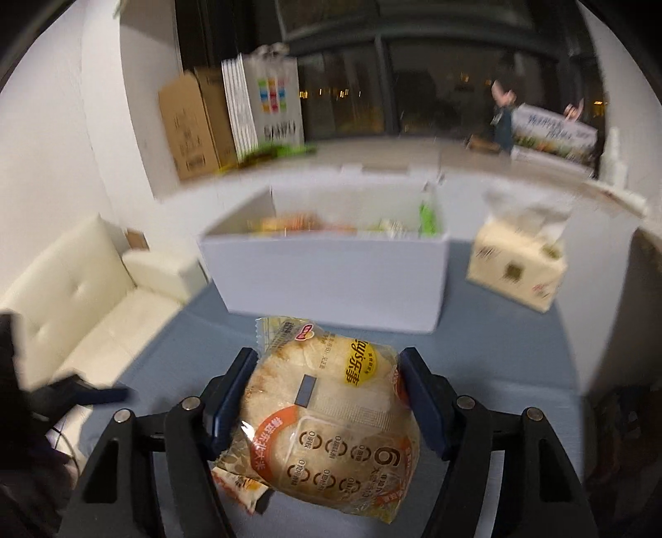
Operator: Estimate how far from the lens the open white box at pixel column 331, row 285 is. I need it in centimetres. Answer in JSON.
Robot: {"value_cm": 26.0}
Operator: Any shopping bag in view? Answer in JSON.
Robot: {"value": true}
